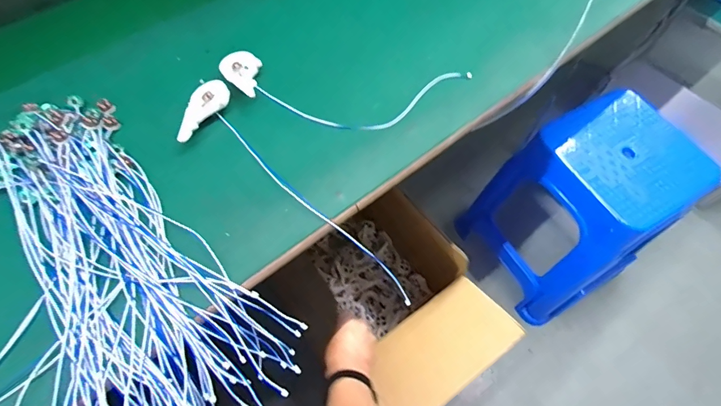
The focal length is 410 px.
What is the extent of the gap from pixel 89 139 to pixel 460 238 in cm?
98.1

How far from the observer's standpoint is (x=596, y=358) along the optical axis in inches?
42.40

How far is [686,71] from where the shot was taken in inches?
61.59

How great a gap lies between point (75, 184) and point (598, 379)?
1.185 metres

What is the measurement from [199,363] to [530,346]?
1.017 meters

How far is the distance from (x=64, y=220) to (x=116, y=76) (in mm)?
253

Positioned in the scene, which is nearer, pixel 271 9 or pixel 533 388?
pixel 271 9

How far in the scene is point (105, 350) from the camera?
14.03 inches

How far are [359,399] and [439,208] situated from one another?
82.4 cm

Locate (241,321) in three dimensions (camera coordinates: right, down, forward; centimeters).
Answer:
(-11.5, 11.3, 39.7)

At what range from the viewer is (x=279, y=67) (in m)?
0.722

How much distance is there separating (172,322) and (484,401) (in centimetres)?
90.8

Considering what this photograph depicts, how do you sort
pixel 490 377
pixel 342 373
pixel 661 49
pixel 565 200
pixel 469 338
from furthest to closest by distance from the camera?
pixel 661 49
pixel 490 377
pixel 565 200
pixel 469 338
pixel 342 373

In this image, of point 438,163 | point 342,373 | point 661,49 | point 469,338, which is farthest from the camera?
point 661,49

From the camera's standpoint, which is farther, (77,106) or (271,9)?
(271,9)

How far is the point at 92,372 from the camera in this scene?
34.9cm

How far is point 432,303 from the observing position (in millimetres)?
859

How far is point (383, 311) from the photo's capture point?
108.1 centimetres

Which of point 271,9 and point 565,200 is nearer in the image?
point 271,9

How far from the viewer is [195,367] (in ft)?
1.233

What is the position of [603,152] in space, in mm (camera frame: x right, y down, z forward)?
(497, -102, 845)

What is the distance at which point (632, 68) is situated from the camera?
1446 millimetres

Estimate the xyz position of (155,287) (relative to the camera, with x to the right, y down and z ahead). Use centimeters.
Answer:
(-19.1, 7.8, 38.4)
